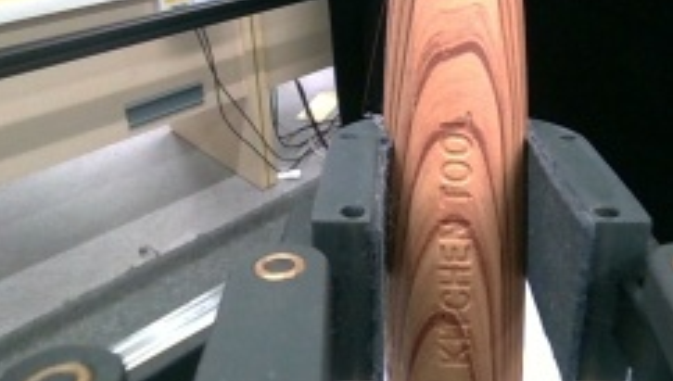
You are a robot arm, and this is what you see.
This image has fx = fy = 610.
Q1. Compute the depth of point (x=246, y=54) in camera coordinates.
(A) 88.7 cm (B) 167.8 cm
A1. (B)

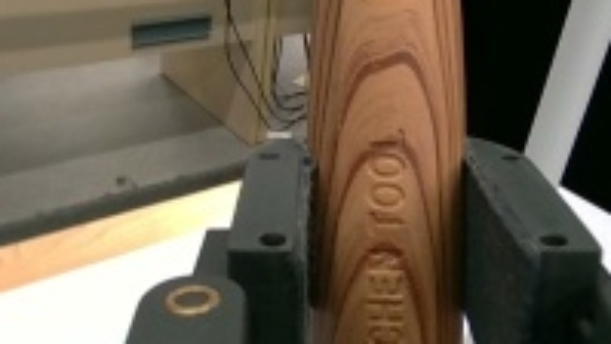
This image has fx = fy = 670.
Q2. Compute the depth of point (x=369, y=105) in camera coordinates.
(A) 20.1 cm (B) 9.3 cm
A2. (B)

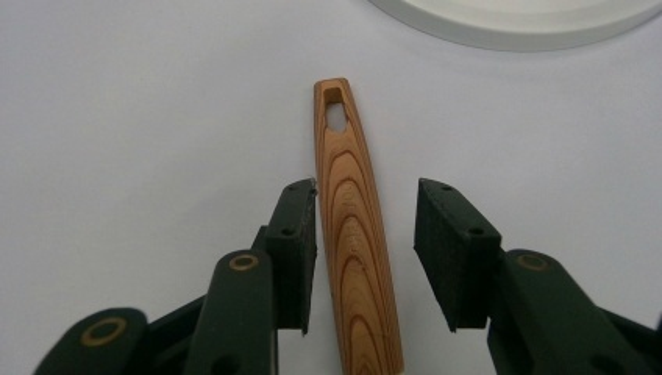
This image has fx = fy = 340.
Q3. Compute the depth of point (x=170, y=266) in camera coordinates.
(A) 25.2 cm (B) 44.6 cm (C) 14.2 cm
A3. (C)

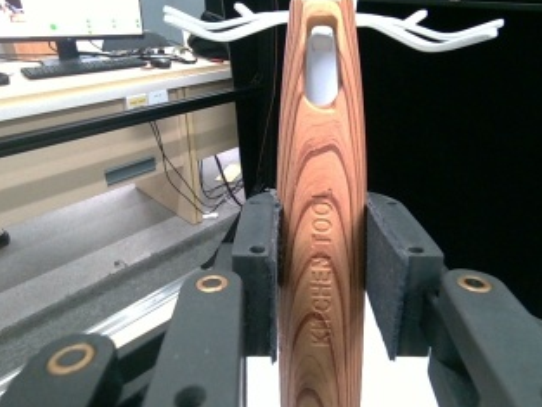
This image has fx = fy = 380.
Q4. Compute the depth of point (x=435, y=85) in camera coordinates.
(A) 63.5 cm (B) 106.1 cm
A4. (B)

